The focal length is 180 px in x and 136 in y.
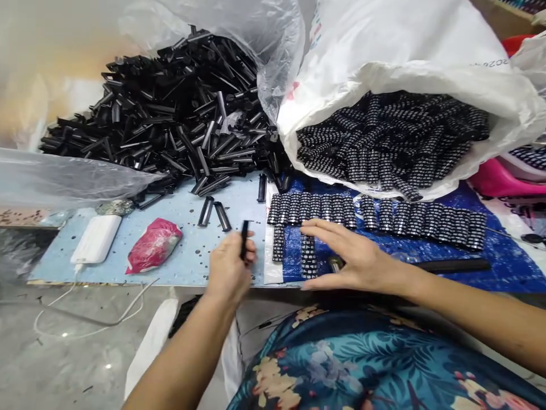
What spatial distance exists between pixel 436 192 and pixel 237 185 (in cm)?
44.4

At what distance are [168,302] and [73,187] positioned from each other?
423mm

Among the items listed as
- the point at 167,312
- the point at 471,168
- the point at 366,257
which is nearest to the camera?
the point at 366,257

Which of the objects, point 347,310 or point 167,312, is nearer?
point 347,310

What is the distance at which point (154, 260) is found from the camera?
34.0 centimetres

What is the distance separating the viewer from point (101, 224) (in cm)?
40.8

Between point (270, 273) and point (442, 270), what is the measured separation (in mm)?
300

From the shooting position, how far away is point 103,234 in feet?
1.303

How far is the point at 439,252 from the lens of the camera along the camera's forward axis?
13.86 inches

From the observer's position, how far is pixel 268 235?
0.380m

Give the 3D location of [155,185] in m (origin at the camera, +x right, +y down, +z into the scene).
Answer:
(-0.337, -0.073, 0.481)

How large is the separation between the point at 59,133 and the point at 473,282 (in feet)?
3.484

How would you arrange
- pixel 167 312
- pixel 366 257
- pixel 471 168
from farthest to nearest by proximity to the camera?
pixel 167 312
pixel 471 168
pixel 366 257

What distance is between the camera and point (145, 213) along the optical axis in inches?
17.92

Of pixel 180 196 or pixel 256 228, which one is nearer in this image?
pixel 256 228

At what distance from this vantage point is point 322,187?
43.7cm

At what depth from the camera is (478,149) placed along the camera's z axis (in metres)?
0.382

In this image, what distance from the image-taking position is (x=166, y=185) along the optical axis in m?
0.456

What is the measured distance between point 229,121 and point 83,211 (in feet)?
1.796

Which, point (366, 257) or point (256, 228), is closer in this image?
point (366, 257)

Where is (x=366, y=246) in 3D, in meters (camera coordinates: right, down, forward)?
(0.116, 0.069, 0.233)

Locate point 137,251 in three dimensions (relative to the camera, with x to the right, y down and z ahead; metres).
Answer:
(-0.274, 0.122, 0.338)

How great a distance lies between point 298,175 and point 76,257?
1.894ft
